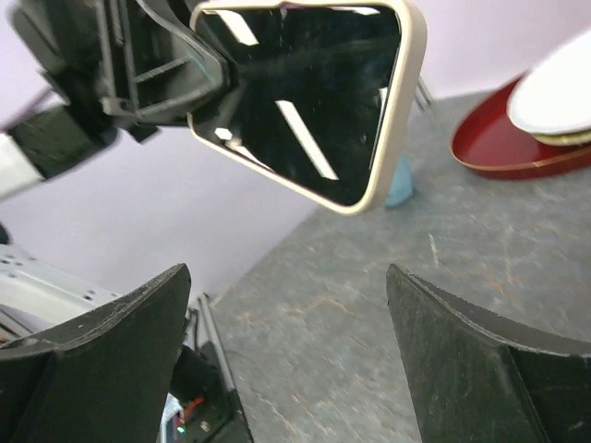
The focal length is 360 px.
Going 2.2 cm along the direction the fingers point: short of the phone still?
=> Yes.
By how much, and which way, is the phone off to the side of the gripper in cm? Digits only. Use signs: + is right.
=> 1.0
